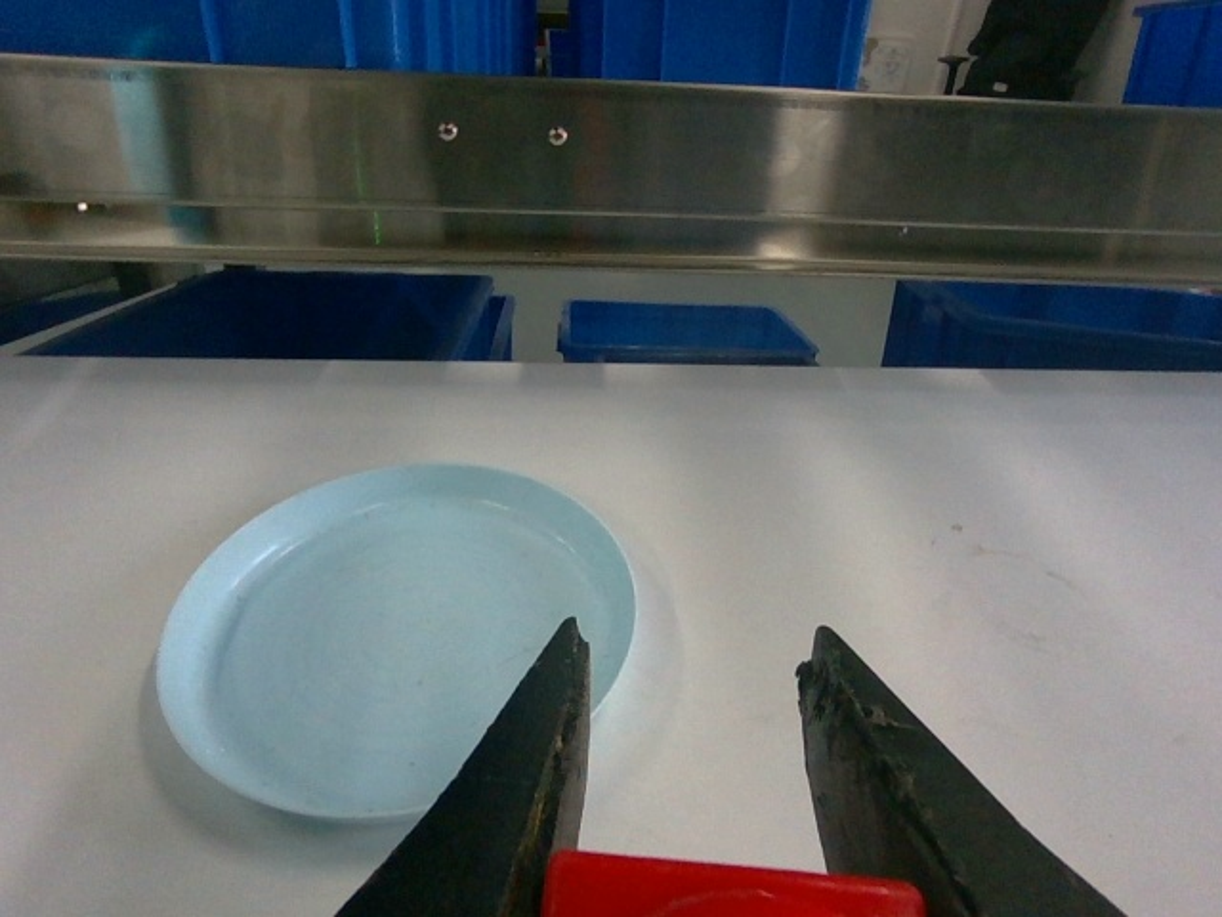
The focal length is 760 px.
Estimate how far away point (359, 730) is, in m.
0.276
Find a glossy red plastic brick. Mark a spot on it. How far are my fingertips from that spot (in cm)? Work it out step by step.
Where the fingertips would meet: pixel (693, 646), depth ≈ 10.1 cm
Glossy red plastic brick: pixel (724, 885), depth ≈ 6.2 cm
Forward = object depth - fingertip depth = 6.2 - 10.1 = -3.9 cm
Right of the fingertips ≈ -0.1 cm
Down from the fingertips ≈ 1.1 cm
Total distance = √(forward² + right² + down²) = √((-3.9)² + (-0.1)² + 1.1²) = 4.1 cm
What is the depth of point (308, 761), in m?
0.263
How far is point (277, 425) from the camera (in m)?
0.456
